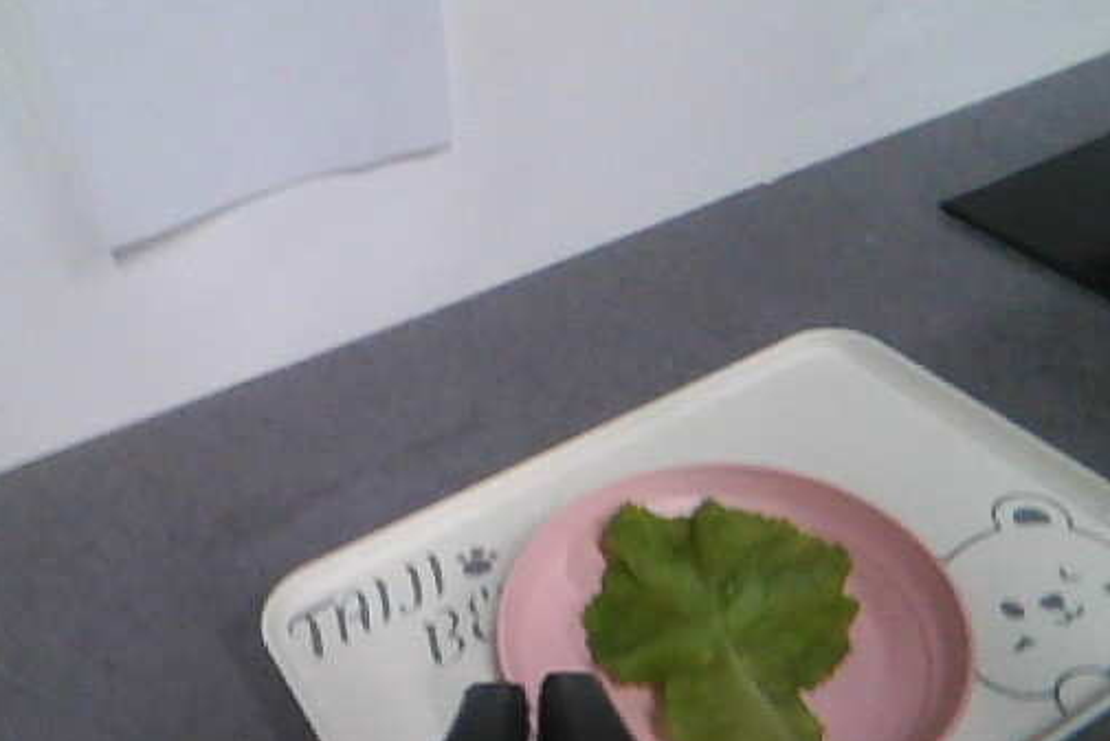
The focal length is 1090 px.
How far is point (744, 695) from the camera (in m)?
0.423
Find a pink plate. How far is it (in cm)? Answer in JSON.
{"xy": [897, 689], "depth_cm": 45.7}
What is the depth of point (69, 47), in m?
0.508
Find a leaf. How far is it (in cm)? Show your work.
Location: (722, 610)
Opposite edges: (591, 601), (838, 665)
Size in the image = √((838 - 591)² + (665 - 601)²) = 255 px
Actual size ≈ 11.0 cm
Depth = focal length × actual size / size in the image = 1090 × 11.0 / 255 = 47.0 cm
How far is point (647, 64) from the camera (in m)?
0.690
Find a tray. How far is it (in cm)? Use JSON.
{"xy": [1089, 594], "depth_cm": 49.2}
